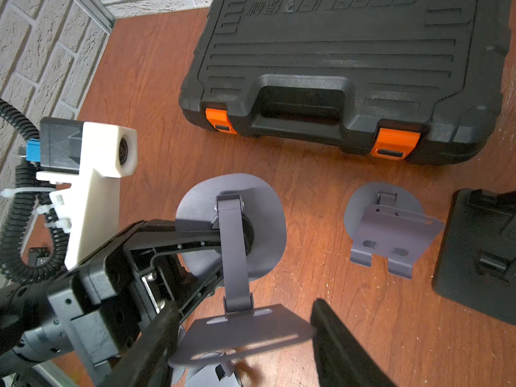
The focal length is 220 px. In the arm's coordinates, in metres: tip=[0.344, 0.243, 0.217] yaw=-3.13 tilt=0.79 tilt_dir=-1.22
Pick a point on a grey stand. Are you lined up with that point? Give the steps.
Grey stand: at (391, 230)
Going straight down, the gripper lands at: (256, 307)
Gap right in the image ≈ 0.096 m
Gap up in the image ≈ 0.045 m
Image right, in the arm's axes = (cos(yaw), sin(yaw)) = (cos(-3.13), sin(-3.13)) = (-1.000, -0.012)
Image up, in the arm's axes = (-sin(yaw), cos(yaw)) = (0.012, -1.000)
Move = gap right × image right + gap up × image up = 0.096 × (-1.000, -0.012) + 0.045 × (0.012, -1.000) = (-0.095, -0.046) m
Goal = tip + move = (0.344, 0.243) + (-0.095, -0.046) = (0.249, 0.197) m
Distance to move = √((-0.095)² + (-0.046)²) = 0.106 m
Lined up (within 0.02 m)? 0.106 ≥ 0.02, so no
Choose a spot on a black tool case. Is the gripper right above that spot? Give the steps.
Black tool case: at (326, 71)
Going straight down, the gripper lands at: (256, 307)
Gap right in the image ≈ 0.054 m
Gap up in the image ≈ 0.216 m
Image right, in the arm's axes = (cos(yaw), sin(yaw)) = (cos(-3.13), sin(-3.13)) = (-1.000, -0.012)
Image up, in the arm's axes = (-sin(yaw), cos(yaw)) = (0.012, -1.000)
Move = gap right × image right + gap up × image up = 0.054 × (-1.000, -0.012) + 0.216 × (0.012, -1.000) = (-0.051, -0.217) m
Goal = tip + move = (0.344, 0.243) + (-0.051, -0.217) = (0.293, 0.026) m
Distance to move = √((-0.051)² + (-0.217)²) = 0.223 m
Lined up (within 0.02 m)? 0.223 ≥ 0.02, so no
